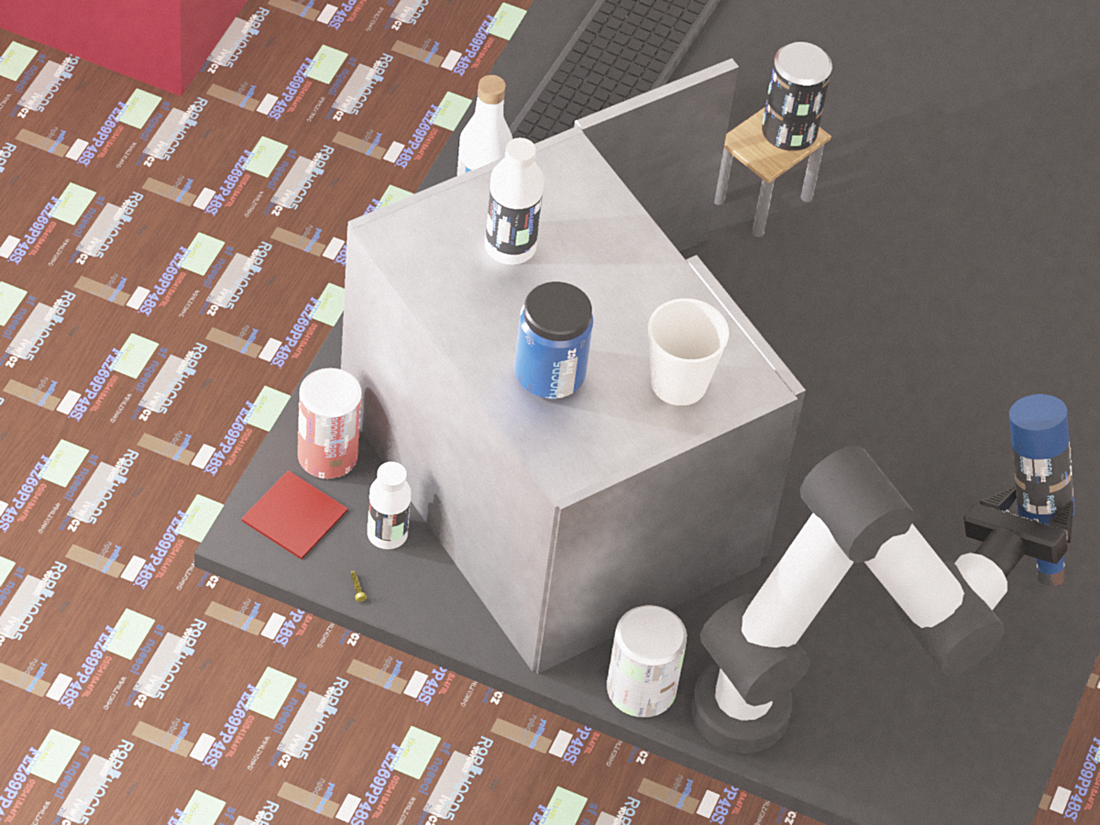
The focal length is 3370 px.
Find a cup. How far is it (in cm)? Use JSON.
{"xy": [685, 349], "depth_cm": 345.4}
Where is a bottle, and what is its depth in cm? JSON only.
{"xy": [514, 204], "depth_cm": 345.5}
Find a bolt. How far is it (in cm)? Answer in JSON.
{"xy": [357, 587], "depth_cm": 362.7}
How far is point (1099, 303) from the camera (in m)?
3.960
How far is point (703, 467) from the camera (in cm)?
345.1
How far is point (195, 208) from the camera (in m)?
4.865
